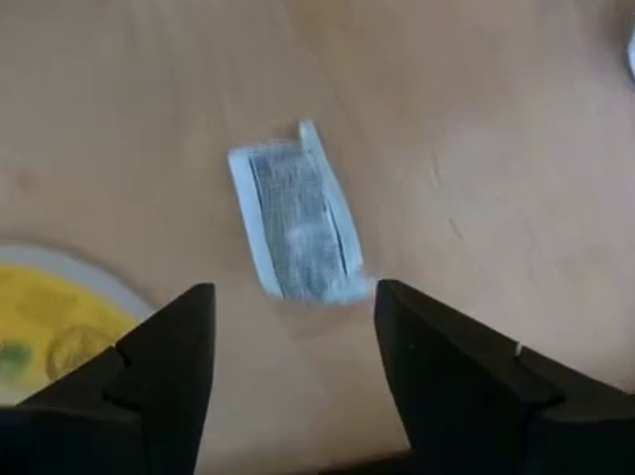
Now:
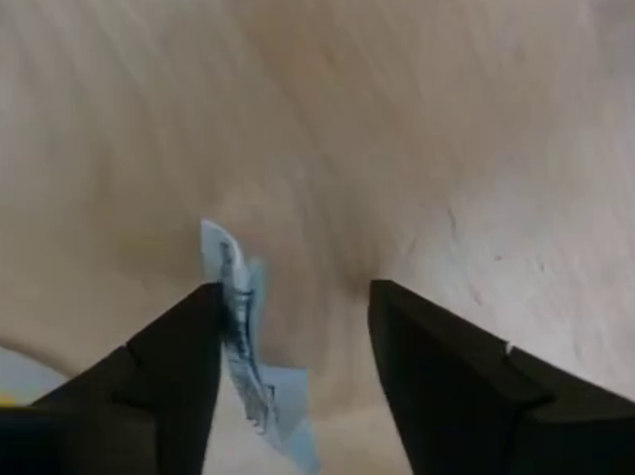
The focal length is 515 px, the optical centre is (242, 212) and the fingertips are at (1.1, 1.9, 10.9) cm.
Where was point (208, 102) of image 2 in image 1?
[258, 56]
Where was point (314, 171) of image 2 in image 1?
[333, 114]
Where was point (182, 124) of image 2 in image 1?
[238, 72]
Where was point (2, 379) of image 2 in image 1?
[88, 285]
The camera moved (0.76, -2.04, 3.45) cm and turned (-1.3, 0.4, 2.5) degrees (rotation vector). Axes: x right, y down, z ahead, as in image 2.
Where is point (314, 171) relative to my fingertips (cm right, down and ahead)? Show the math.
In image 1: (333, 114)
Lens distortion: small
With the camera's turn undone = (333, 114) rotated by (1.3, -0.4, -2.5) degrees = (325, 98)
Shift in y = 98 − 171 = -73 px
Pixels from centre = 98 − 212 = -114 px
Depth = (focal length × move down − pixels from centre × move ahead) ÷ shift = (515 × (-2.04) − (-114) × 3.45) ÷ (-73) = (-1050.6 − (-393.3)) ÷ (-73) = -657.3 ÷ (-73) = 9.0 cm
Right of the camera = (x − centre x) × depth ÷ focal length = (314 − 242) × 9.0 ÷ 515 = 1.3 cm
Down from the camera = (y − centre y) × depth ÷ focal length = (171 − 212) × 9.0 ÷ 515 = -0.7 cm
Offset = (right, down, depth) − fingertips = (1.3, -0.7, 9.0) − (1.1, 1.9, 10.9) = (0.2, -2.6, -1.9) cm
Is that point where the fingertips would close? no
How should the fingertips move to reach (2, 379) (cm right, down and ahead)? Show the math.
In image 1: (88, 285)
Lens distortion: small
With the camera's turn undone = (88, 285) rotated by (1.3, -0.4, -2.5) degrees = (88, 280)
Shift in y = 280 − 379 = -99 px
Pixels from centre = 280 − 212 = 68 px
Depth = (focal length × move down − pixels from centre × move ahead) ÷ shift = (515 × (-2.04) − 68 × 3.45) ÷ (-99) = (-1050.6 − 234.6) ÷ (-99) = -1285.2 ÷ (-99) = 13.0 cm
Right of the camera = (x − centre x) × depth ÷ focal length = (2 − 242) × 13.0 ÷ 515 = -6.1 cm
Down from the camera = (y − centre y) × depth ÷ focal length = (379 − 212) × 13.0 ÷ 515 = 4.2 cm
Offset = (right, down, depth) − fingertips = (-6.1, 4.2, 13.0) − (1.1, 1.9, 10.9) = (-7.2, 2.3, 2.1) cm
Is that point where the fingertips would close? no
